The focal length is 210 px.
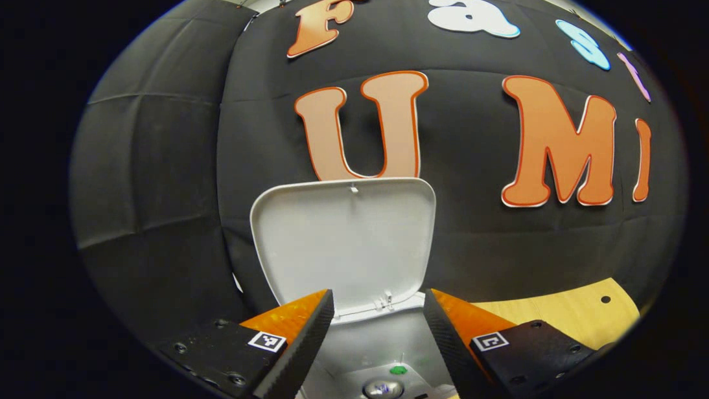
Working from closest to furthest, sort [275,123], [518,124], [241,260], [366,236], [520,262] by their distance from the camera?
[366,236], [518,124], [520,262], [275,123], [241,260]

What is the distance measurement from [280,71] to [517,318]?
3.739ft

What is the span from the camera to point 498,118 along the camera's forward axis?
31.7cm

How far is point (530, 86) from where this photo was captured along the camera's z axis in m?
0.25

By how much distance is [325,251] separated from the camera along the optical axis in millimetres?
228

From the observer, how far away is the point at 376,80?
0.37 metres

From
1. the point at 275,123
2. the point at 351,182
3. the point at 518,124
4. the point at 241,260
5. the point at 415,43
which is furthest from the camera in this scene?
the point at 241,260

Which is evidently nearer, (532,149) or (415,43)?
(532,149)

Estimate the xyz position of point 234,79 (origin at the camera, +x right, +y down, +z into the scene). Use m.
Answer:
(-0.449, -0.474, 0.532)

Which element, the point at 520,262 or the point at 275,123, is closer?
the point at 520,262

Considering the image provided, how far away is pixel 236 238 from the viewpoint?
63.3 centimetres

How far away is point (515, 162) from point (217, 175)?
0.85 m

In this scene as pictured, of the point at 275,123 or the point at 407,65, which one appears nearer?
the point at 407,65

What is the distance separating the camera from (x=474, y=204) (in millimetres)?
403

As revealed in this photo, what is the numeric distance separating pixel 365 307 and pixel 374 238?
142 millimetres

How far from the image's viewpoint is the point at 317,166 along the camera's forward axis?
0.54 metres

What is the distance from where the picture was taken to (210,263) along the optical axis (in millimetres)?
547

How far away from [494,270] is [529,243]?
0.13 metres

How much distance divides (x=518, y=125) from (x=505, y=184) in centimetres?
14.9

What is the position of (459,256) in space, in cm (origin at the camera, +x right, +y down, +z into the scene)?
(26.5, 17.0, 46.9)

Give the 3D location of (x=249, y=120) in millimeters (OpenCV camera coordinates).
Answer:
(-339, -276, 552)

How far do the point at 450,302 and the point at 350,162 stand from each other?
433 mm

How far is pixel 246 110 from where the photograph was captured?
548 millimetres
